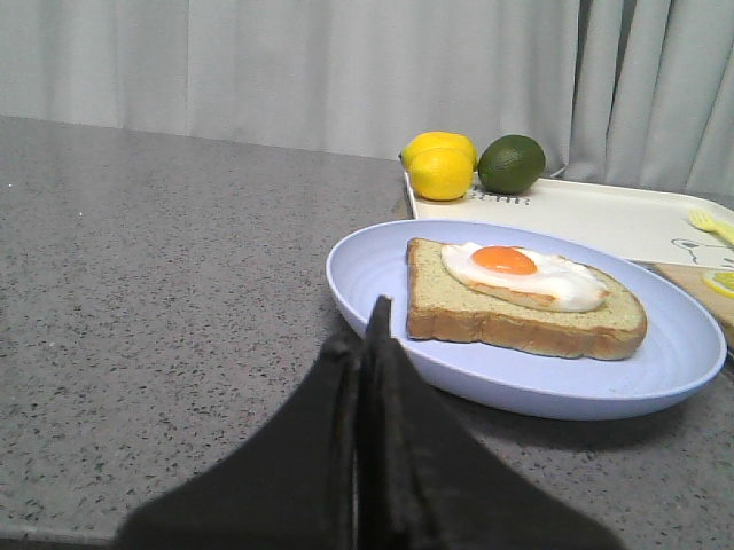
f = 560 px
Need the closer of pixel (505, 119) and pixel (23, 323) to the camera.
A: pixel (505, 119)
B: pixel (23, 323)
B
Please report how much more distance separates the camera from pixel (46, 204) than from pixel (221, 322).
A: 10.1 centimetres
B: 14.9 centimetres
B
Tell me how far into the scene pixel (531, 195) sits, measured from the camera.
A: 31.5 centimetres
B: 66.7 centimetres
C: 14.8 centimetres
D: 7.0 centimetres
B
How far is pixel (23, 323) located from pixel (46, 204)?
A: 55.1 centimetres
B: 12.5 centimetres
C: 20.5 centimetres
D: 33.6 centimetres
C
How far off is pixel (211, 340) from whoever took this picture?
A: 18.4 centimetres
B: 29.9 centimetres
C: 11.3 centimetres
B
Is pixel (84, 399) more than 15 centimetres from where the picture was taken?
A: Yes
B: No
A
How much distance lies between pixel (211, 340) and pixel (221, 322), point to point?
2.0 centimetres
